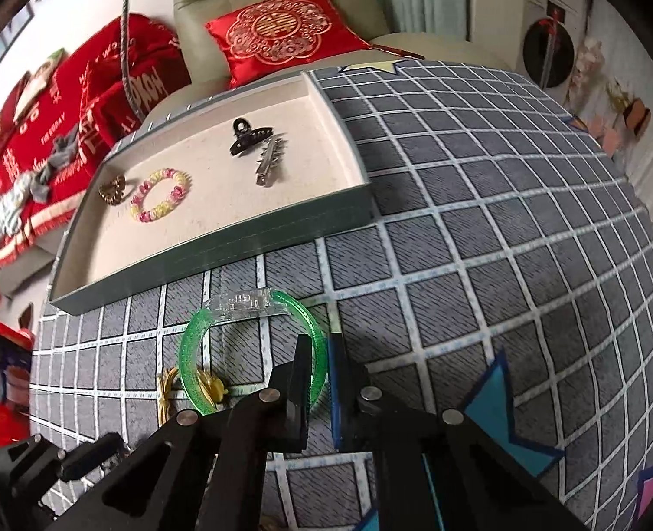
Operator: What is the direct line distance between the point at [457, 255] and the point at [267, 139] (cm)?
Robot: 19.0
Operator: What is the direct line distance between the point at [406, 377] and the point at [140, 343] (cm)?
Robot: 17.4
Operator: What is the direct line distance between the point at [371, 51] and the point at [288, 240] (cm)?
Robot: 70.1
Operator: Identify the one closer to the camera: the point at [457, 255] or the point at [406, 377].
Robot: point at [406, 377]
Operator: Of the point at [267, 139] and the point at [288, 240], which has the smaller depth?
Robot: point at [288, 240]
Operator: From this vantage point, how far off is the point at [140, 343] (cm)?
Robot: 15.0
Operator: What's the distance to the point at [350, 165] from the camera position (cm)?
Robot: 16.9
